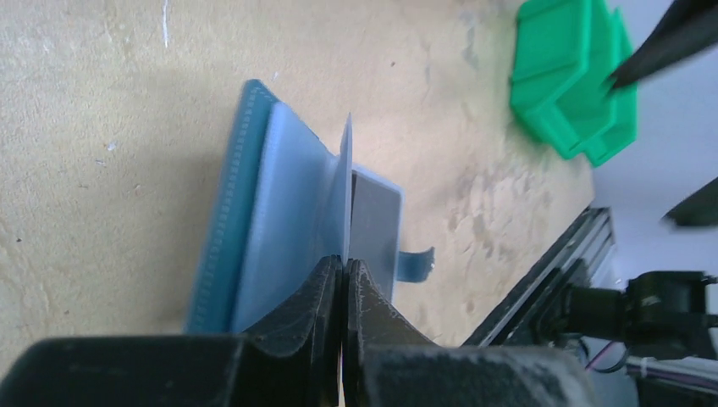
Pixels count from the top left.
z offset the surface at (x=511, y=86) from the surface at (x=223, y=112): 239 millimeters
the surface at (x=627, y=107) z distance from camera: 538 millimeters
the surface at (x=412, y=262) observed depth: 241 millimeters
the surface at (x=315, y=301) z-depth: 95 millimeters
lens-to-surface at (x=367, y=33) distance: 259 millimeters
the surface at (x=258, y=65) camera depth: 198 millimeters
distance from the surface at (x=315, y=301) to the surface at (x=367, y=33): 221 millimeters
